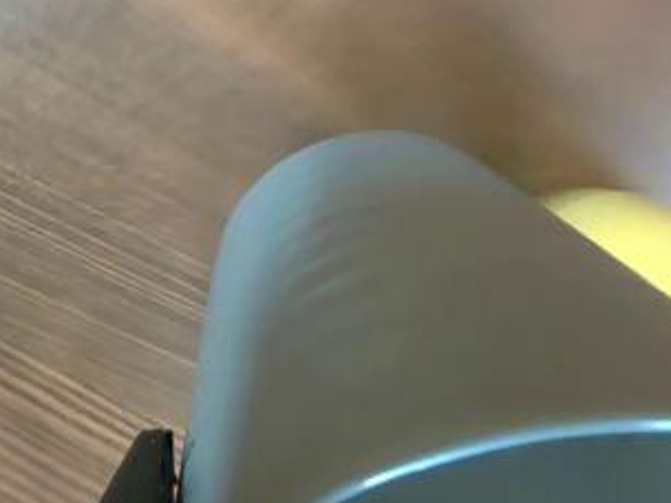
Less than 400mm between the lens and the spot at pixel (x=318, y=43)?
Yes
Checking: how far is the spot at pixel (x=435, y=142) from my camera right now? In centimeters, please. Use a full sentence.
The range from the camera to the spot at pixel (x=435, y=142) is 23.8cm.
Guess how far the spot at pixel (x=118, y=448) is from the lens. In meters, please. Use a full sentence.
From the viewpoint of this photo, the spot at pixel (x=118, y=448) is 0.268m away.
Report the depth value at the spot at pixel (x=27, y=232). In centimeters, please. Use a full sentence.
From where the picture was taken, the spot at pixel (x=27, y=232) is about 22.4cm away.
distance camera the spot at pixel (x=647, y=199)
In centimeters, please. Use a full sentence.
The camera sees the spot at pixel (x=647, y=199) at a depth of 26.3cm.
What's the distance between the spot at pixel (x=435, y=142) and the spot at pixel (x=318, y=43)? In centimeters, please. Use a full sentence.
The real-world distance between the spot at pixel (x=435, y=142) and the spot at pixel (x=318, y=43) is approximately 5.0cm.
